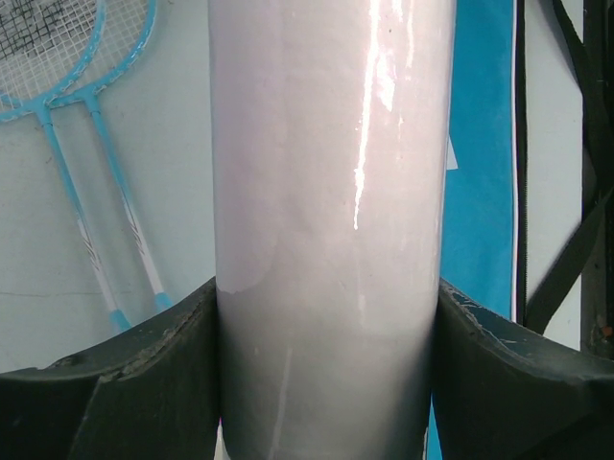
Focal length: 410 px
Input: Compared with the spot at (534, 152), is the spot at (98, 53) farther from the camera? Return a boolean.
Output: true
Input: Depth reading at the spot at (255, 180), in centimeters?
Output: 8.9 centimeters
Input: Where along the depth axis is the spot at (92, 88), counting from the camera, in centimeters?
Output: 39.2 centimeters
Input: I want the one farther from the camera, the spot at (410, 261) or the spot at (11, 25).
Output: the spot at (11, 25)
Input: What distance separates the spot at (111, 211) from the camera, in centimeters?
Output: 36.1 centimeters
Input: How far apart, point to point, are the spot at (534, 152) and the spot at (255, 180), in centimeters?
Output: 31.7 centimeters
